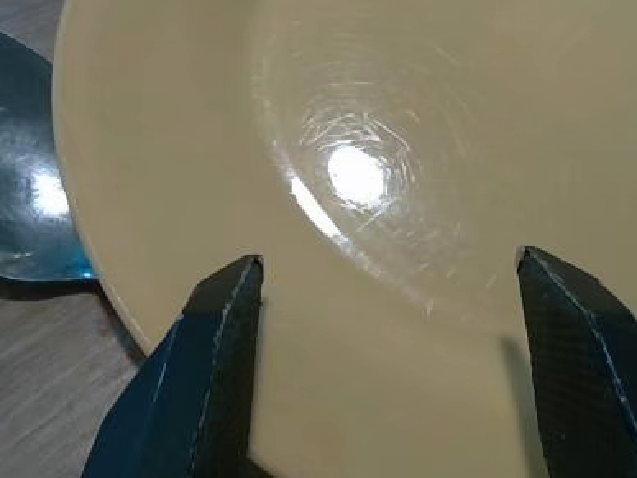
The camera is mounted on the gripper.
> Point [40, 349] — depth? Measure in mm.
134
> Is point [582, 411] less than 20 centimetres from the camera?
yes
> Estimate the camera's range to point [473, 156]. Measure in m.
0.135
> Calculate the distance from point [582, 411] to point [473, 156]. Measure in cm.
6.5
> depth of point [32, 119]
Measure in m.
0.143
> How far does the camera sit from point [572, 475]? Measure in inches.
3.3
